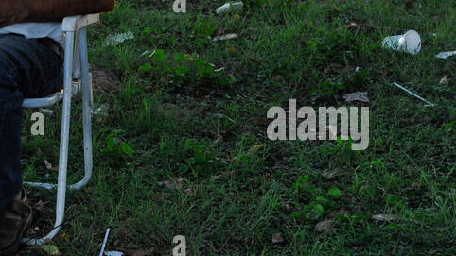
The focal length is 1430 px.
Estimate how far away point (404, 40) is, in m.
6.324
